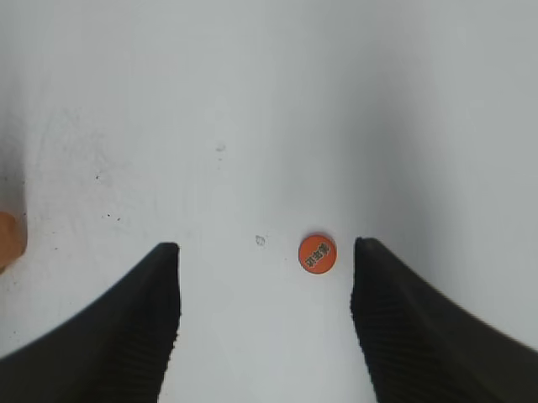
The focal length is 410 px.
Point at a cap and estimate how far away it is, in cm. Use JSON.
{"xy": [317, 254], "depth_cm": 31.1}
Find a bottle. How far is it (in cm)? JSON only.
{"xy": [7, 240], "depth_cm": 34.7}
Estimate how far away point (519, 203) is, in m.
0.304
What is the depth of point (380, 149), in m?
0.322
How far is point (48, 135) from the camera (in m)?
0.364
